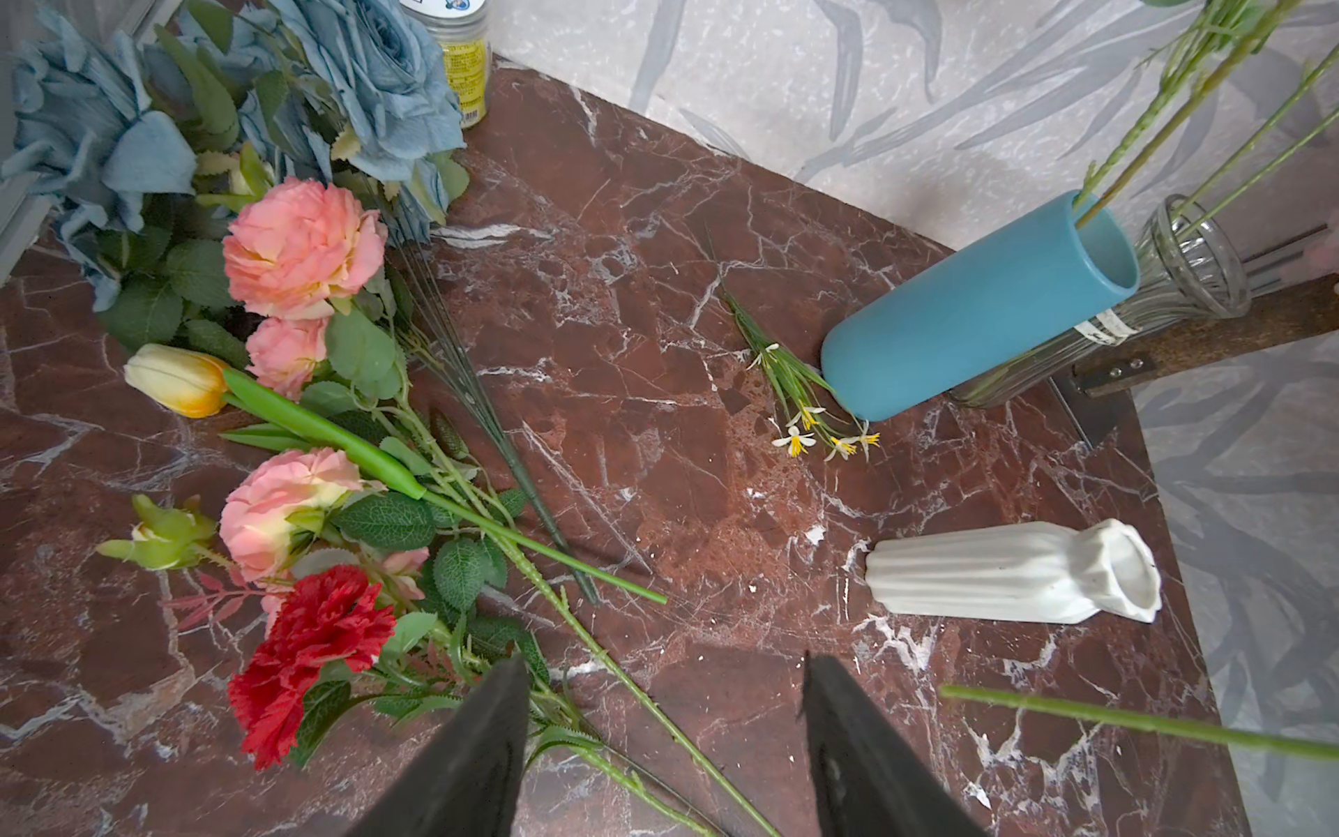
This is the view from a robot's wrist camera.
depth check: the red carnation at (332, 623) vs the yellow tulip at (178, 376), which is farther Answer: The yellow tulip is further.
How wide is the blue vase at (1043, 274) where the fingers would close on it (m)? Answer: I'd estimate 0.082 m.
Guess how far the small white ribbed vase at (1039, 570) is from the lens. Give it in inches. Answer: 11.4 in.
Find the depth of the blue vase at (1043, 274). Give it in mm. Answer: The depth is 294 mm.
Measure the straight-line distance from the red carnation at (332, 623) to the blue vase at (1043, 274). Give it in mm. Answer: 425 mm or so.
